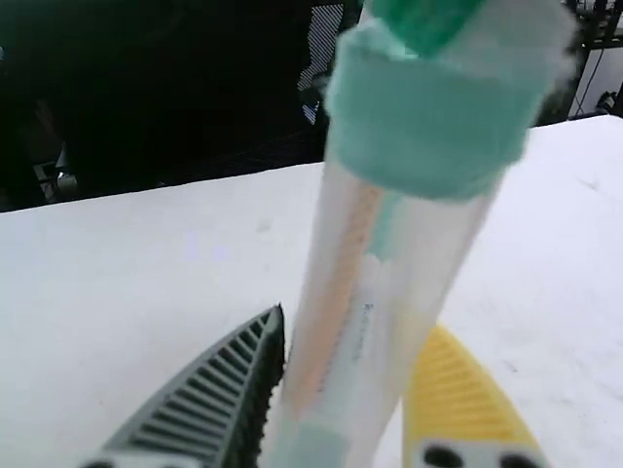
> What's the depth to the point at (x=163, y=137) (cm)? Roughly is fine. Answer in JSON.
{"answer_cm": 66}
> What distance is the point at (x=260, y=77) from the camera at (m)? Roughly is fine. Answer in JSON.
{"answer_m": 0.65}
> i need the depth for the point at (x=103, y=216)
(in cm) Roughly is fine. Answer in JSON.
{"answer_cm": 41}
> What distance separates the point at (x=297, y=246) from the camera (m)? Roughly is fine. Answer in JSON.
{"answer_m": 0.38}
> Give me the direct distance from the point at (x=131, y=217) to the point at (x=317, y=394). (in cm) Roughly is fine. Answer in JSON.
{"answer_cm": 34}
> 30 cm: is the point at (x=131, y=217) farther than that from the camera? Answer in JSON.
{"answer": true}
